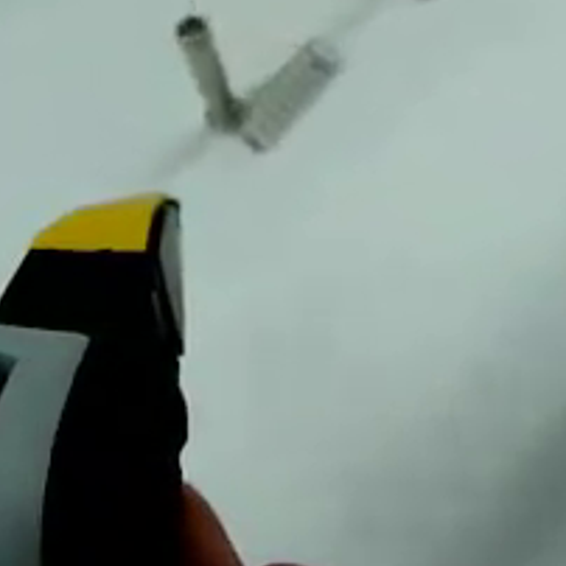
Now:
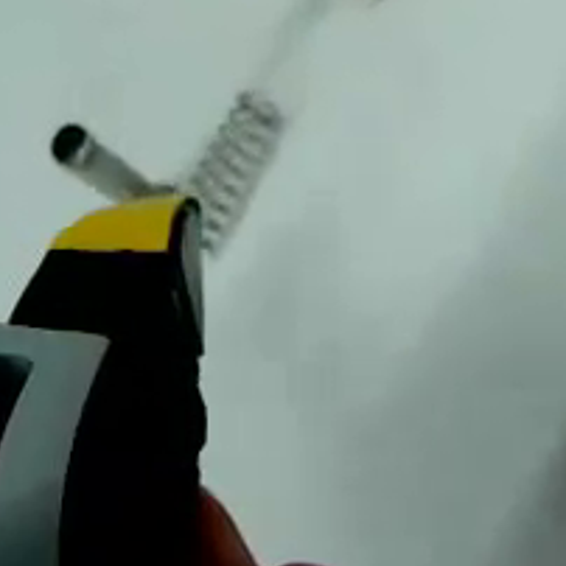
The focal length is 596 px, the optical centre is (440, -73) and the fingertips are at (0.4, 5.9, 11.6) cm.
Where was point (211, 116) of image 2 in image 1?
[282, 54]
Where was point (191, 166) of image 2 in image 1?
[257, 86]
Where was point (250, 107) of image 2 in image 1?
[314, 54]
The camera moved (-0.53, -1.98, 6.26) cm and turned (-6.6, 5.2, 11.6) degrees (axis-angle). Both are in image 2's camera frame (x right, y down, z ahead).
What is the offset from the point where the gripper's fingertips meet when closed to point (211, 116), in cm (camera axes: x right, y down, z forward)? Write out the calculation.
Same point in image 1: (282, 54)
Lens distortion: too large to triangulate
Estimated depth ≈ 17.7 cm
Right of the camera ≈ -7.5 cm
Down from the camera ≈ 6.2 cm
Offset = (right, down, depth) - fingertips = (-7.5, 6.2, 17.7) - (0.4, 5.9, 11.6) = (-7.9, 0.3, 6.1) cm
Between the fingers? no
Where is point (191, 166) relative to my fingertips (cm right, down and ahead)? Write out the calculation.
Same point in image 1: (257, 86)
Lens distortion: too large to triangulate
Estimated depth ≈ 16.4 cm
Right of the camera ≈ -7.8 cm
Down from the camera ≈ 7.5 cm
Offset = (right, down, depth) - fingertips = (-7.8, 7.5, 16.4) - (0.4, 5.9, 11.6) = (-8.2, 1.6, 4.8) cm
Between the fingers? no
